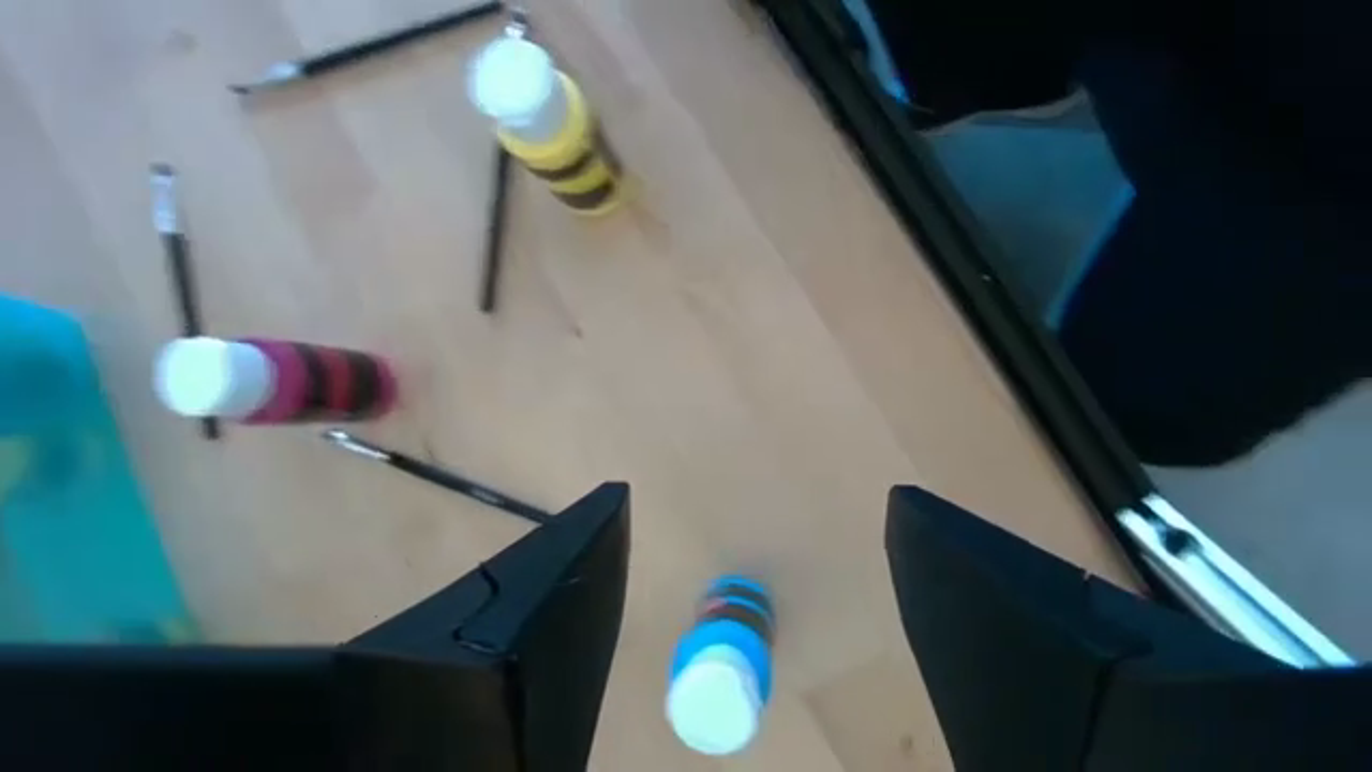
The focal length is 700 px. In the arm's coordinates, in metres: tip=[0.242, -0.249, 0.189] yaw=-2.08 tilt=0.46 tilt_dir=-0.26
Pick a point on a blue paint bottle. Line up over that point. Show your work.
Blue paint bottle: at (719, 659)
Going straight down, the gripper lands at: (772, 478)
Error right in the image ≈ -0.016 m
Error up in the image ≈ -0.053 m
Image right, in the arm's axes = (cos(yaw), sin(yaw)) = (cos(-2.08), sin(-2.08)) = (-0.487, -0.873)
Image up, in the arm's axes = (-sin(yaw), cos(yaw)) = (0.873, -0.487)
Move = error right · image right + error up · image up = -0.016 · (-0.487, -0.873) + (-0.053) · (0.873, -0.487) = (-0.038, 0.040) m
New position = tip + move = (0.242, -0.249) + (-0.038, 0.040) = (0.204, -0.209) m
Length of the move = √((-0.038)² + 0.040²) = 0.055 m
Lined up before moving (within 0.02 m)? 0.055 ≥ 0.02, so no
